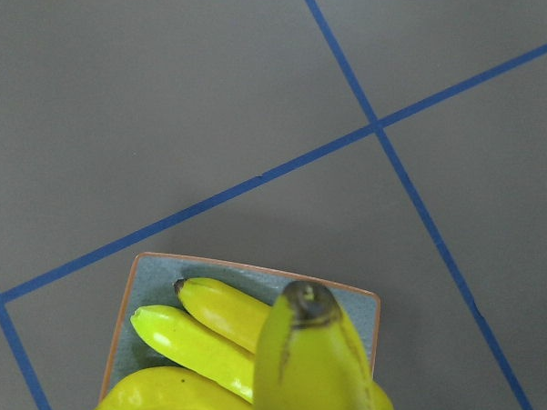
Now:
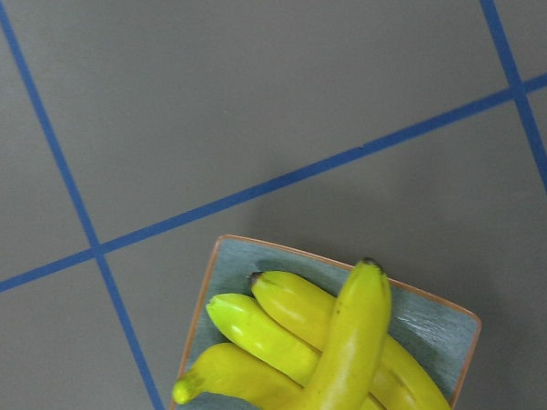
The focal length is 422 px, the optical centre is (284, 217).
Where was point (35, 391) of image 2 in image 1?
out of view
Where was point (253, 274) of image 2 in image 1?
[178, 281]
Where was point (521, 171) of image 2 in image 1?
[389, 186]
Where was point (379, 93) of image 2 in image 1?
[272, 131]
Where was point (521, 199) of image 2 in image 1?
[393, 208]
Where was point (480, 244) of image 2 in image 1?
[369, 248]
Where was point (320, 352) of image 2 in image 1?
[251, 354]
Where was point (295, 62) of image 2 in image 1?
[199, 108]
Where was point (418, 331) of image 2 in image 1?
hidden
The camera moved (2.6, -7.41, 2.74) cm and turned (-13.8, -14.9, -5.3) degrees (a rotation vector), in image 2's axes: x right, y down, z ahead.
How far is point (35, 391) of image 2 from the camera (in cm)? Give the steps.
Same point in image 1: out of view, so can't triangulate
Depth by eye: about 43.0 cm
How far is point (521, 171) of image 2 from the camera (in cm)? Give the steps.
Same point in image 1: (389, 186)
Lens distortion: small
With the camera's turn undone = (389, 186) rotated by (13.8, 14.9, 5.3) degrees = (534, 87)
Shift in y = 87 - 171 = -84 px
Pixels from centre = 87 - 217 = -130 px
Depth = (focal length * move down - pixels from centre * move ahead) / shift = (422 * (-7.41) - (-130) * 2.74) / (-84) = (-3127.02 - (-356.2)) / (-84) = -2770.82 / (-84) = 33.0 cm
